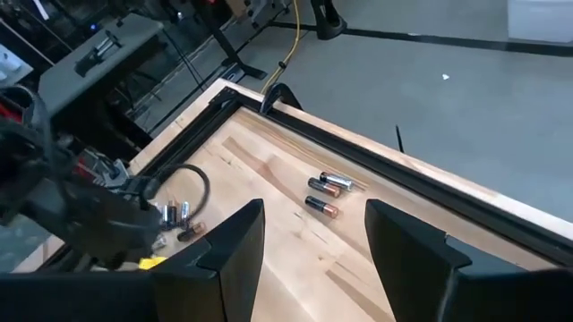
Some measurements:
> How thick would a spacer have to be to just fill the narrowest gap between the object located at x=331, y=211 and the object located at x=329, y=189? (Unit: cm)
1.2 cm
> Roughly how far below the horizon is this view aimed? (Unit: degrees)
43°
